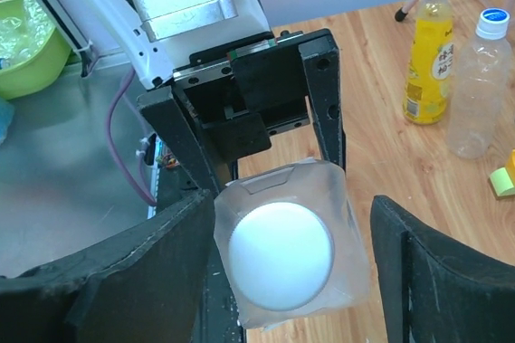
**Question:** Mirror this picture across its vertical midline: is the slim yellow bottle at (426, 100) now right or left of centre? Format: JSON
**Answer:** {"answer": "left"}

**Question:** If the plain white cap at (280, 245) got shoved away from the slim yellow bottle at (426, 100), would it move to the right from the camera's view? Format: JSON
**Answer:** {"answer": "no"}

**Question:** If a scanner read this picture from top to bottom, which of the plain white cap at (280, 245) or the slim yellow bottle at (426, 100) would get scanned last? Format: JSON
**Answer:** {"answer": "the plain white cap"}

